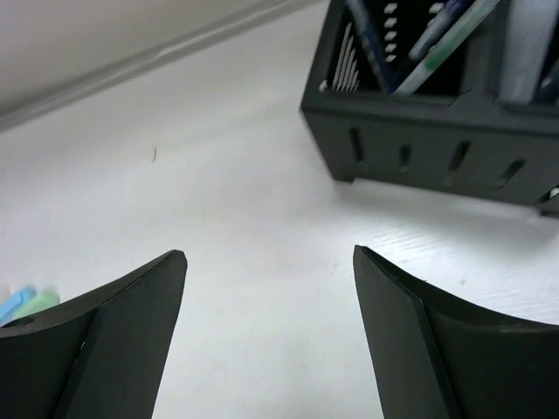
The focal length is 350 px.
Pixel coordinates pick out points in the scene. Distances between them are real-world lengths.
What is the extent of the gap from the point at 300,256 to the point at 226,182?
11.1cm

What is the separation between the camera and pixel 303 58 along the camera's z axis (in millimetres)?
371

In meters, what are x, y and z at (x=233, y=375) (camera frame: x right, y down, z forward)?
(-0.043, 0.147, 0.308)

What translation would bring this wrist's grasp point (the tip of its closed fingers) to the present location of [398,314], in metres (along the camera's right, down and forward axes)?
(0.037, 0.009, -0.056)

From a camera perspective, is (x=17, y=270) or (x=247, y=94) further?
(x=17, y=270)

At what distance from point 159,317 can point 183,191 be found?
10.66 inches

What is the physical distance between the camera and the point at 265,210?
339 millimetres

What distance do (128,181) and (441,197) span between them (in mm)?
333

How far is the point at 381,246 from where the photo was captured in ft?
0.979

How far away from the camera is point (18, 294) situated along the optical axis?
38.5cm

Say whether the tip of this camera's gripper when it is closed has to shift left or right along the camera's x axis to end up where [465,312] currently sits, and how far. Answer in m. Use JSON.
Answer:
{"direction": "right", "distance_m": 0.047}

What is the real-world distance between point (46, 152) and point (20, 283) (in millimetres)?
172

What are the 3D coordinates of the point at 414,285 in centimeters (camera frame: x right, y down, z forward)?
(3.8, 2.1, 9.8)

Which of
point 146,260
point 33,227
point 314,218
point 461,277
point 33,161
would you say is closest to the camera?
point 461,277

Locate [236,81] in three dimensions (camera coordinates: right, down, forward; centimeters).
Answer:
(-5.1, -14.8, 39.0)

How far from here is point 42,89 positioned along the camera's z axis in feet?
1.641

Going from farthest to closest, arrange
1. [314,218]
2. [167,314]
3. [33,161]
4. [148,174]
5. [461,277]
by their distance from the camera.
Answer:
[33,161] > [148,174] > [314,218] > [461,277] > [167,314]

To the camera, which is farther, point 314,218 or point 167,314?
point 314,218

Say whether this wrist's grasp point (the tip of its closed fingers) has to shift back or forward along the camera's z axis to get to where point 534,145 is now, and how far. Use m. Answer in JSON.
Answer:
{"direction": "forward", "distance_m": 0.025}

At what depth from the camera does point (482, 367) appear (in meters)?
0.055

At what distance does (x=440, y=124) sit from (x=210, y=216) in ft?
0.789

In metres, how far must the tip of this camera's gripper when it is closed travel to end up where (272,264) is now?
0.177

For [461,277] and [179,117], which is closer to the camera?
[461,277]

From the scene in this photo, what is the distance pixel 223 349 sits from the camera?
1.040 ft

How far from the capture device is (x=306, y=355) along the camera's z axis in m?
0.294

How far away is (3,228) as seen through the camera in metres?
0.444

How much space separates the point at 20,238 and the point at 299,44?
1.361 ft
